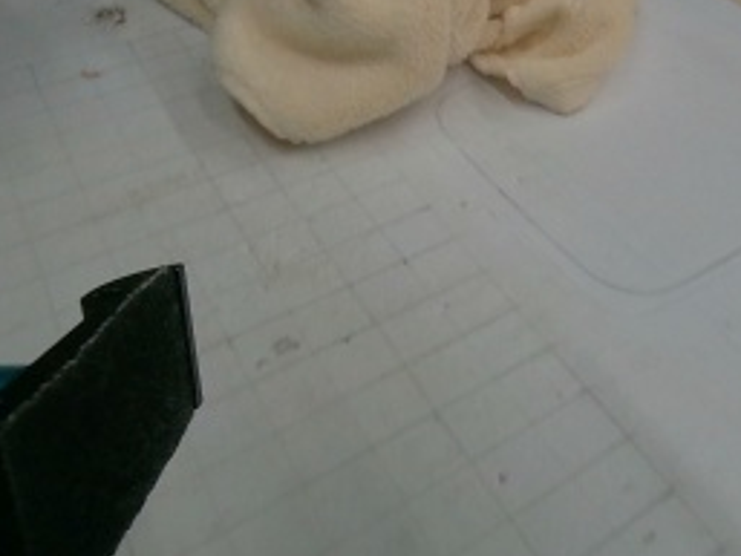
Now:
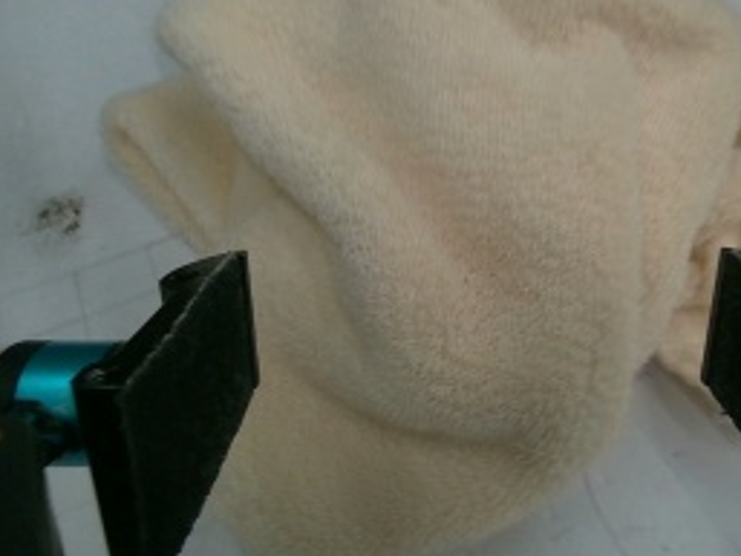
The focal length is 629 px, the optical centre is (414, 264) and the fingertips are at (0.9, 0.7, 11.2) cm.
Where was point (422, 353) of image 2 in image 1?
out of view
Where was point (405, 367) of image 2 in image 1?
[339, 6]
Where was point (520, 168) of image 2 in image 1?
out of view
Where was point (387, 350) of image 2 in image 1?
out of view
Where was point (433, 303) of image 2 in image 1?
out of view
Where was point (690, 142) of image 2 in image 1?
out of view
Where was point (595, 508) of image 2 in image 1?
[441, 128]
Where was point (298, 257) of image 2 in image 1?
out of view
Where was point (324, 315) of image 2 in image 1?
[296, 4]
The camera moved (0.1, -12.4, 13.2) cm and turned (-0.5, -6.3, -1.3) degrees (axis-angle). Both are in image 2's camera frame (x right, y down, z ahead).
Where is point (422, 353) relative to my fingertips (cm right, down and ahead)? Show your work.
Match in image 1: out of view, so can't triangulate
Depth ≈ 12.0 cm
Right of the camera = (x - centre x) × depth / focal length = (422 - 414) × 12.0 / 629 = 0.2 cm
Down from the camera = (y - centre y) × depth / focal length = (353 - 264) × 12.0 / 629 = 1.7 cm
Offset = (right, down, depth) - fingertips = (0.2, 1.7, 12.0) - (0.9, 0.7, 11.2) = (-0.7, 1.0, 0.8) cm
Between the fingers? maybe
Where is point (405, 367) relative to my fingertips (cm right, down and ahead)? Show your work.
Match in image 1: (339, 6)
Lens distortion: small
Without the rotation = (339, 6) rotated by (0.5, 6.3, 1.3) degrees = (414, 0)
Shift in y = 0 - 367 = -367 px
Pixels from centre = 0 - 264 = -264 px
Depth = (focal length × move down - pixels from centre × move ahead) / shift = (629 × (-12.4) - (-264) × 13.2) / (-367) = (-7799.6 - (-3484.8)) / (-367) = -4314.8 / (-367) = 11.8 cm
Right of the camera = (x - centre x) × depth / focal length = (405 - 414) × 11.8 / 629 = -0.2 cm
Down from the camera = (y - centre y) × depth / focal length = (367 - 264) × 11.8 / 629 = 1.9 cm
Offset = (right, down, depth) - fingertips = (-0.2, 1.9, 11.8) - (0.9, 0.7, 11.2) = (-1.1, 1.2, 0.6) cm
Between the fingers? maybe
